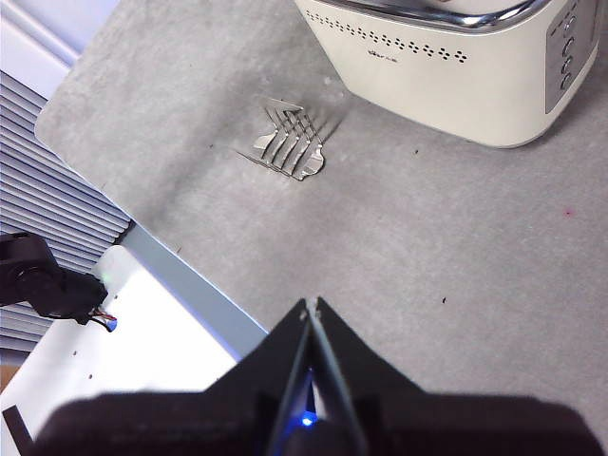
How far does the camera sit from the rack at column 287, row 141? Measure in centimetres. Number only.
54.8

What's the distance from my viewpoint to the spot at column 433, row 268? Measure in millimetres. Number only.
412

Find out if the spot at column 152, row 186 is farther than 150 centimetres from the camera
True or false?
False

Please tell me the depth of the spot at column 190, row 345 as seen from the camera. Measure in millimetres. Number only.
514

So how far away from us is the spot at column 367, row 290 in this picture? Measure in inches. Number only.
17.1

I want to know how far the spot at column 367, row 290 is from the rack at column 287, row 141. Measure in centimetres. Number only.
22.6

